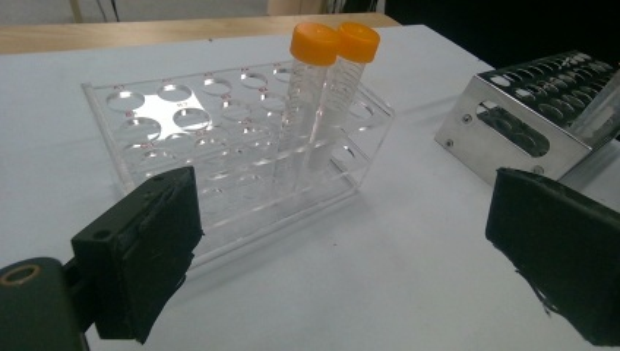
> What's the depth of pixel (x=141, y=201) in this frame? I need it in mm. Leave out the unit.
70
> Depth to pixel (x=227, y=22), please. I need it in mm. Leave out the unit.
455
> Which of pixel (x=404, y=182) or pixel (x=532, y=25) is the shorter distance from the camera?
pixel (x=404, y=182)
